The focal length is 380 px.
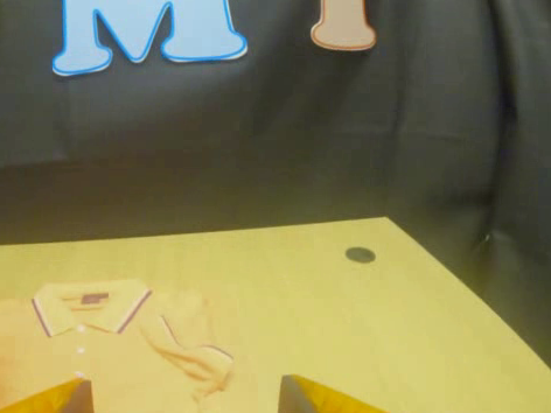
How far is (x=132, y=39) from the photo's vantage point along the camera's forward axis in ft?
1.783

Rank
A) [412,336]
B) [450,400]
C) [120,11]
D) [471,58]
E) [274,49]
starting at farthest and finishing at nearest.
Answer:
[471,58]
[274,49]
[120,11]
[412,336]
[450,400]

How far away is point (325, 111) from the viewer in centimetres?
68.5

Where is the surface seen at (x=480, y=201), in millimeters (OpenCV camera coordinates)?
(485, -20, 774)

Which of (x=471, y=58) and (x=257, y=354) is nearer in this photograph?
(x=257, y=354)

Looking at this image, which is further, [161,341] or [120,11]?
[120,11]

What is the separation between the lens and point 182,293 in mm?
516

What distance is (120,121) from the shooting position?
591 mm

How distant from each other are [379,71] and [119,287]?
651mm

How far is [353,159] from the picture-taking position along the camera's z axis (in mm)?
739

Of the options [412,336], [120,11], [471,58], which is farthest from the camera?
[471,58]

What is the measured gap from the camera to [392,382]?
0.384 m

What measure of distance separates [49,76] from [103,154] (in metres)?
0.194

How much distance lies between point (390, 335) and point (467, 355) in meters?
0.121

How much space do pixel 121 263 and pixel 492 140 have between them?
835mm

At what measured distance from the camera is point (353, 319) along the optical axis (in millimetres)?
492

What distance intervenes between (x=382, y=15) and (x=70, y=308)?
805mm

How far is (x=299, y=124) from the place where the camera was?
0.681 metres

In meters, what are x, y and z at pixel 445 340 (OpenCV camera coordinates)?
(0.249, 0.200, 0.451)

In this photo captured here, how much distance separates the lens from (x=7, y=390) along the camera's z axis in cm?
28.8

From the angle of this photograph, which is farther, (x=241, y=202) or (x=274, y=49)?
(x=241, y=202)

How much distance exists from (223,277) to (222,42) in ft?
1.479

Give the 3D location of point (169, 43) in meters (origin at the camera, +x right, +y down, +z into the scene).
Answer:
(-0.164, -0.321, 0.564)
